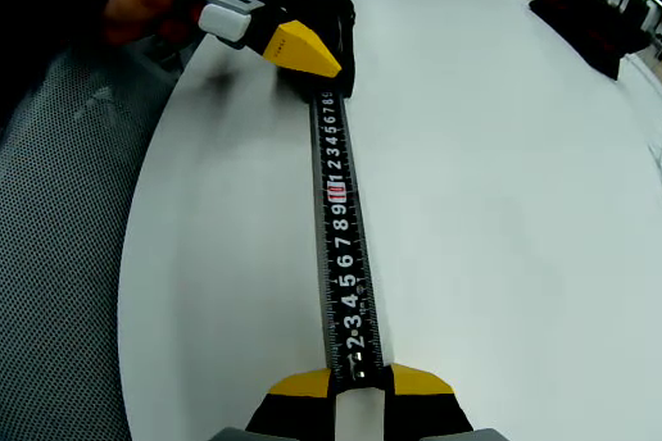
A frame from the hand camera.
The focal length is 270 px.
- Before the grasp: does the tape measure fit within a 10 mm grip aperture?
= no
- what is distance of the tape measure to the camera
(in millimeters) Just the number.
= 118
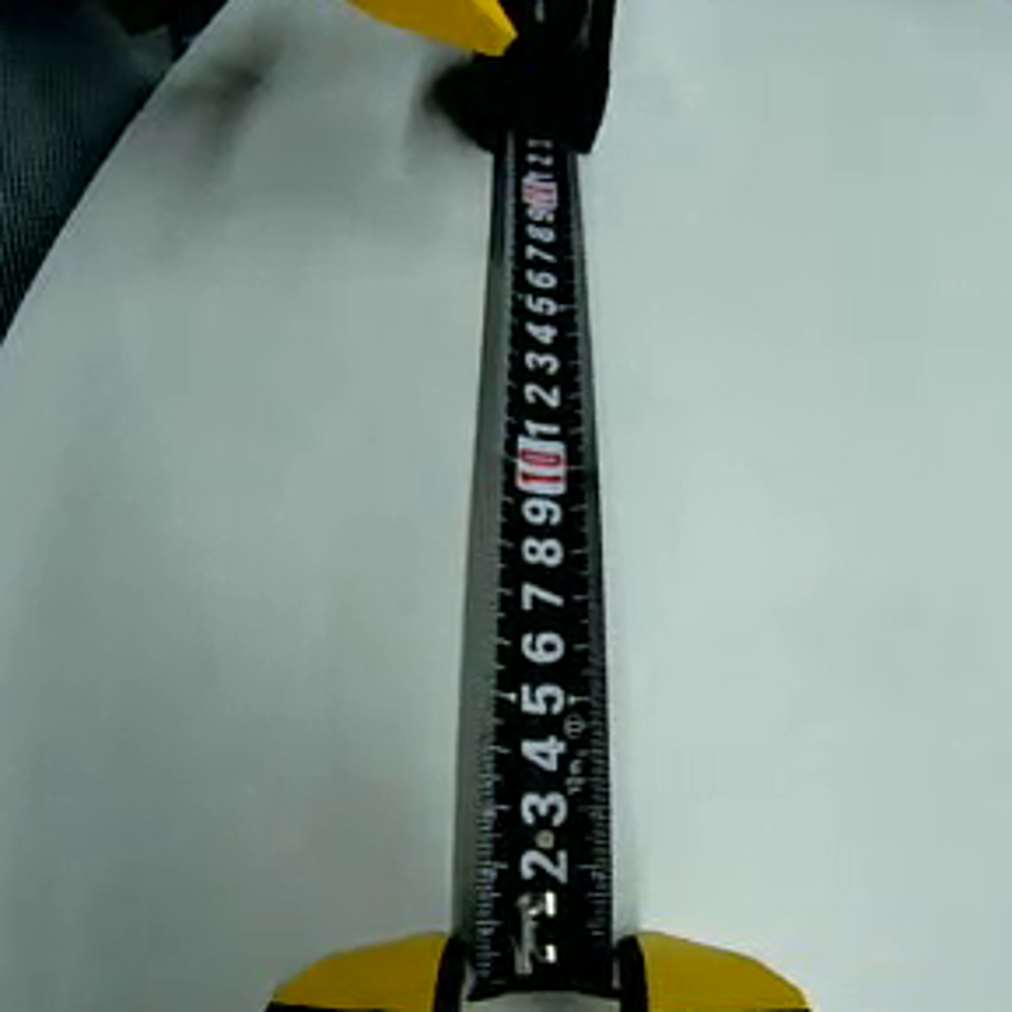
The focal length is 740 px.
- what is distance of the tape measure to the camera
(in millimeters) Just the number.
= 128
